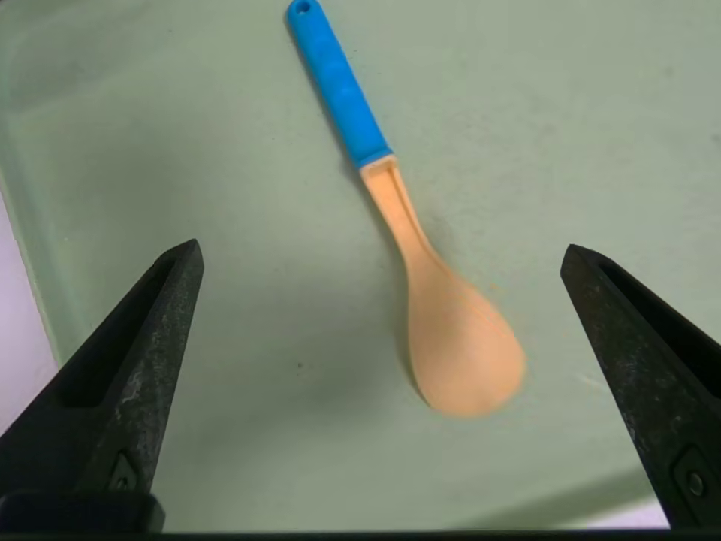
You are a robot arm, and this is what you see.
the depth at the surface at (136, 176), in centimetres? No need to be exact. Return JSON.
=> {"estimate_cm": 20}
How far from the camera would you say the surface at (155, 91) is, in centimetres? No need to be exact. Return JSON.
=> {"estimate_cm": 20}
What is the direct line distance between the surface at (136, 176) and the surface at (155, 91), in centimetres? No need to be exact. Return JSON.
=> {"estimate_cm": 4}
